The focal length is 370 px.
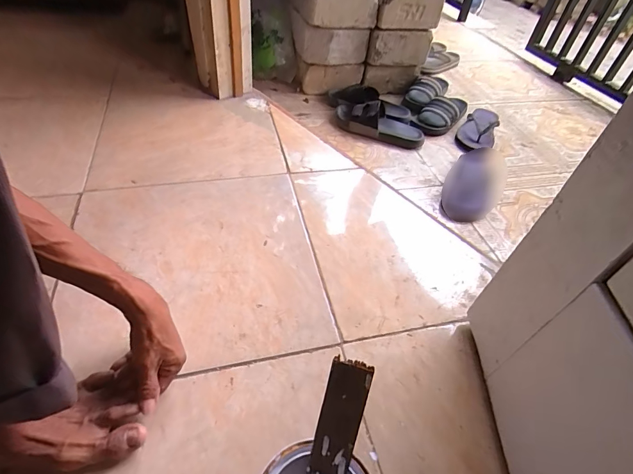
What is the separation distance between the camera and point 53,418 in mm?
397

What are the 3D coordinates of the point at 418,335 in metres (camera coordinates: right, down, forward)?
(0.152, 0.147, 0.545)

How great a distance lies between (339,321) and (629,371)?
1.078ft

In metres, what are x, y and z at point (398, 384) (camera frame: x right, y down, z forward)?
(0.110, 0.197, 0.491)

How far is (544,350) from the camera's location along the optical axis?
0.40 meters

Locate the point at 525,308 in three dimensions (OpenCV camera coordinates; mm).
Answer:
(248, 85, 435)

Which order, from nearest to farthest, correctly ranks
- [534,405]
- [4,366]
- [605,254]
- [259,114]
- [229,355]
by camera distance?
[4,366], [605,254], [534,405], [229,355], [259,114]

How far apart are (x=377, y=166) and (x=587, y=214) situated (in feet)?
2.04

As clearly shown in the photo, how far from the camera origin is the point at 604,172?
341mm

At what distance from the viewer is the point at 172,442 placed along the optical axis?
16.79 inches

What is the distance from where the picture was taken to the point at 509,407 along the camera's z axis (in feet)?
1.45

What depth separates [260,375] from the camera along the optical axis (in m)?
0.49

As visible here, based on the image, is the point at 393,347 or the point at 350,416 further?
the point at 393,347

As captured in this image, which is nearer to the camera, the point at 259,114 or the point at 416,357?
the point at 416,357

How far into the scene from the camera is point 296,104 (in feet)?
3.76

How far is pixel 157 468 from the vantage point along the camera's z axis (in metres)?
0.41

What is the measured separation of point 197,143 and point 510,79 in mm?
1288

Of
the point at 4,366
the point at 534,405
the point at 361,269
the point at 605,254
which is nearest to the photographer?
the point at 4,366

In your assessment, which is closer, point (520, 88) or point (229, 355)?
point (229, 355)

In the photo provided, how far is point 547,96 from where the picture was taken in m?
1.41

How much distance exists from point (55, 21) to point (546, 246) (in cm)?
169.3

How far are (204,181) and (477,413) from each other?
61.3cm

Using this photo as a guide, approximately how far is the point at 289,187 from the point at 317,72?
557mm
